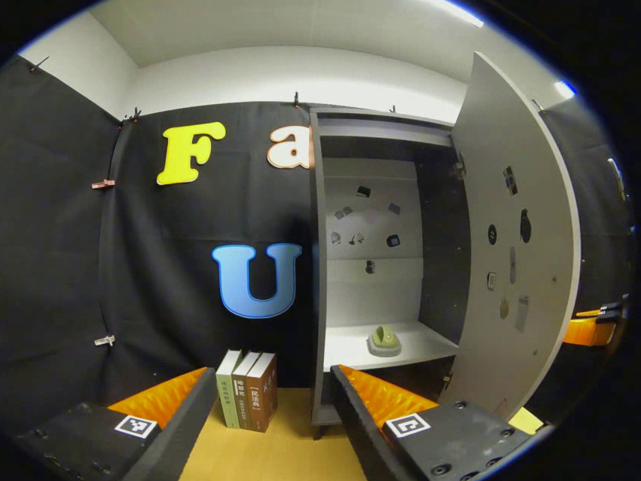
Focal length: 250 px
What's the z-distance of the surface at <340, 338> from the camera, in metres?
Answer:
0.657 m
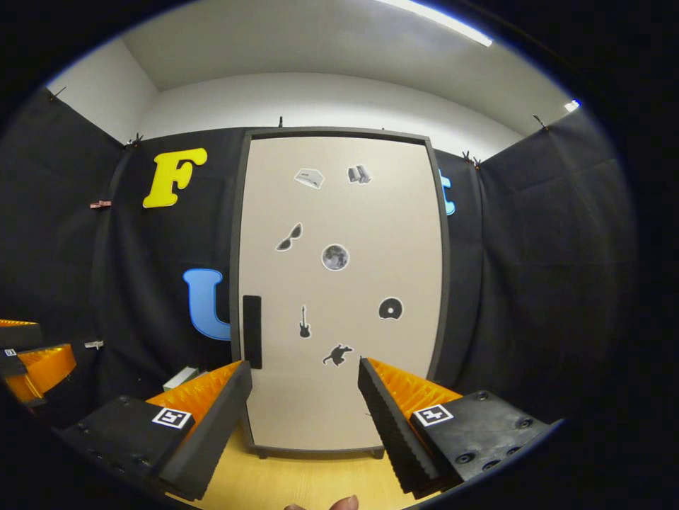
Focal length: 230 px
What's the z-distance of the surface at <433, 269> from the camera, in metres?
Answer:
0.393 m
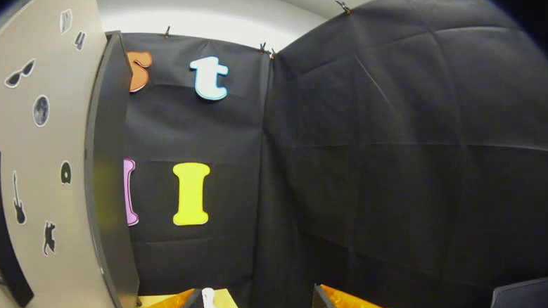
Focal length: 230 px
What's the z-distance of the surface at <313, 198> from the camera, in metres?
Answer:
0.861 m
